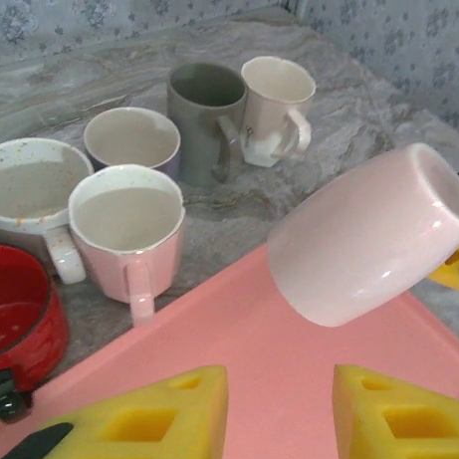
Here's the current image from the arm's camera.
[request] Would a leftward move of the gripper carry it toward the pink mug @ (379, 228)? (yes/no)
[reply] No.
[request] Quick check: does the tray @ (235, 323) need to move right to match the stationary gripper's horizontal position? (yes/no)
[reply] Yes.
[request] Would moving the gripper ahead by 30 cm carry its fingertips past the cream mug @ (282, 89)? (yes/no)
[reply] No.
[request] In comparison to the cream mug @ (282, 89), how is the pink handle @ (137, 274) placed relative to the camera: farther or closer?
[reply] Closer.
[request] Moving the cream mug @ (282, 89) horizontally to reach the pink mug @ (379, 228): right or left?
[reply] Right.
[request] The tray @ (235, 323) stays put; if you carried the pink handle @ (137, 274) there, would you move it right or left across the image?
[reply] Right.
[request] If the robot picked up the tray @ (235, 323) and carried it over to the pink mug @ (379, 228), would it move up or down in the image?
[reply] Up.
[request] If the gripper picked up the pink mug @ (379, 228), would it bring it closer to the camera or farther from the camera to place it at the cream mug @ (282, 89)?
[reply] Farther.
